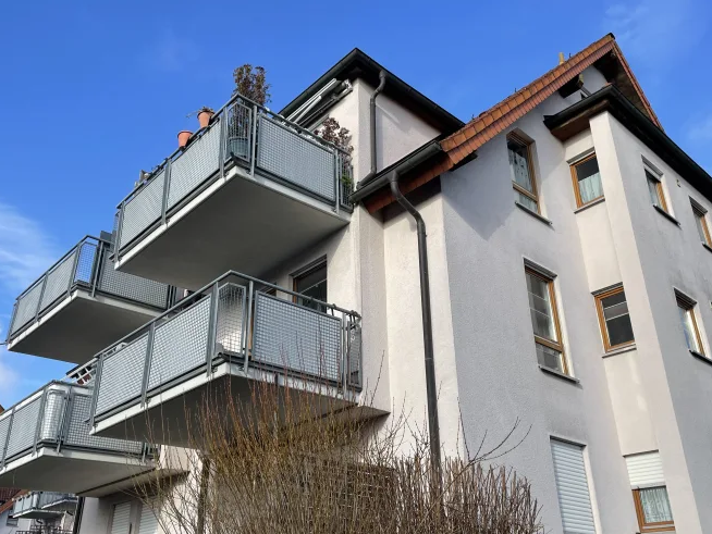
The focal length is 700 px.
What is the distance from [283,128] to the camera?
10747 mm

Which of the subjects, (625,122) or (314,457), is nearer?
(314,457)

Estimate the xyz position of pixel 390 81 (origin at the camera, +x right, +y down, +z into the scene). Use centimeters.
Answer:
(63, -341, 1290)

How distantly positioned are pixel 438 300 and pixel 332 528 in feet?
15.7

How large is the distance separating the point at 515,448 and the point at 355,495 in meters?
4.28

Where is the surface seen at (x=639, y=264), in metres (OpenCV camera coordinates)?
(4.88, -0.04, 11.97)

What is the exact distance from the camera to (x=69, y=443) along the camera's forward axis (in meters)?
12.4

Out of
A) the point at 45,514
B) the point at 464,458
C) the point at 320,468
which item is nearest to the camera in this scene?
the point at 320,468

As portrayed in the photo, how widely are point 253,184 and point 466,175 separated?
3.41m

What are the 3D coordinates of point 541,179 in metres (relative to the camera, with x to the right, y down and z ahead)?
(3.50, -1.64, 13.18)

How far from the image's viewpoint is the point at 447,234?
398 inches

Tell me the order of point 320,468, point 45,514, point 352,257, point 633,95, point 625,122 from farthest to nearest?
point 45,514, point 633,95, point 625,122, point 352,257, point 320,468

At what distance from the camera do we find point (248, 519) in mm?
5506

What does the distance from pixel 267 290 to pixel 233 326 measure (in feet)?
9.59

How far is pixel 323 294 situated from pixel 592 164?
647 centimetres

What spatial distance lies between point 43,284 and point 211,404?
27.4 ft

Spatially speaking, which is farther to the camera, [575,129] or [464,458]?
[575,129]

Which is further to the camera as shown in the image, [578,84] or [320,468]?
[578,84]

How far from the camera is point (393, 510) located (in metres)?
5.83

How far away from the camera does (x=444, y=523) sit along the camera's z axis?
594 cm

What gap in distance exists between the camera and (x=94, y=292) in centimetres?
1417

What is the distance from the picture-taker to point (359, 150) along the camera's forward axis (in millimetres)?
11851

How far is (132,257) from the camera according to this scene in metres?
12.1
